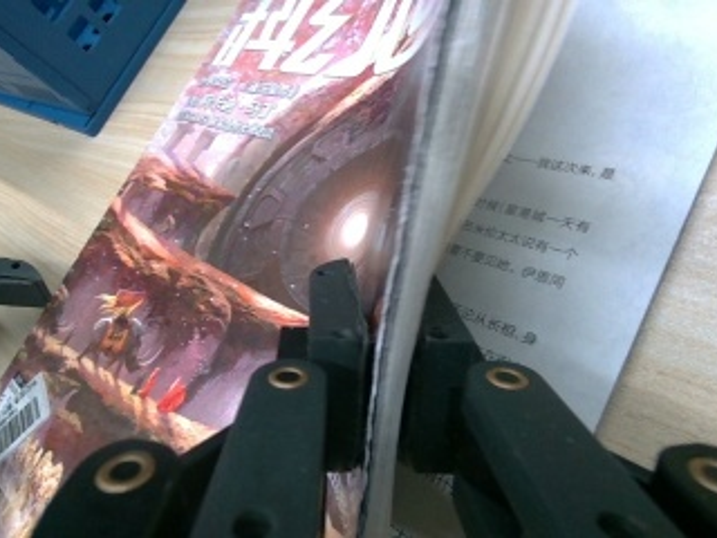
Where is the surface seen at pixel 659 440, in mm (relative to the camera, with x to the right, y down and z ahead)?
(56, 32, 94)

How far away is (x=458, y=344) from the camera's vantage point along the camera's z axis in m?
0.076

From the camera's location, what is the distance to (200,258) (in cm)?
15.6

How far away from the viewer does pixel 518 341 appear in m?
0.111

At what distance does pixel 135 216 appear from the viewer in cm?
18.1

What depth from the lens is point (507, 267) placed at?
119 mm

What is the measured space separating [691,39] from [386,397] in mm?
117

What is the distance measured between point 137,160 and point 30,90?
0.093 metres

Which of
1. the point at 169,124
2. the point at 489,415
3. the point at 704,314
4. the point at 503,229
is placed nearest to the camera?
the point at 489,415

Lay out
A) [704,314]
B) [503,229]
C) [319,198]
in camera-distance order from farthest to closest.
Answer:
1. [319,198]
2. [503,229]
3. [704,314]

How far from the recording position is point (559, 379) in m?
0.105

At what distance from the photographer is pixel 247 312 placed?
138 mm

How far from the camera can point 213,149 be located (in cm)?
17.7

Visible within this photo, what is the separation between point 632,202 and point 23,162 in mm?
295

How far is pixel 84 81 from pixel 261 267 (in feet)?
0.520

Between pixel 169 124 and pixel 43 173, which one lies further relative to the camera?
pixel 43 173

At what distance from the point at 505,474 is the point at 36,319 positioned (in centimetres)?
20.6

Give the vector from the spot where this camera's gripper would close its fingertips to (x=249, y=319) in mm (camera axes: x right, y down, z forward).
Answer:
(-31, 7, 20)

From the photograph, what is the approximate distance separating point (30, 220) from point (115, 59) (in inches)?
3.58

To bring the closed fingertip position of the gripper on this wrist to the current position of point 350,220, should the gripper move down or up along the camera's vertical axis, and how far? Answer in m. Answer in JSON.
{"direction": "up", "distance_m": 0.019}

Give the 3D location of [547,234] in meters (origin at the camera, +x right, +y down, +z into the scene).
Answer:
(0.045, -0.008, 0.119)

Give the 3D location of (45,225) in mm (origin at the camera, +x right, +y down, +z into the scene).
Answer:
(-150, -21, 223)

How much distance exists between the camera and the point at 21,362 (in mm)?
176

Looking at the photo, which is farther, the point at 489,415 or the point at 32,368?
the point at 32,368

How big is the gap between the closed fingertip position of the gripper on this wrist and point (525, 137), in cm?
6.2

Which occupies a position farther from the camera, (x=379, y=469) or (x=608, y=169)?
(x=608, y=169)

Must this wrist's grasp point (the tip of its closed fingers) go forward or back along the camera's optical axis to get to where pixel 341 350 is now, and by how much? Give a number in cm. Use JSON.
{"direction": "back", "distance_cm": 3.8}
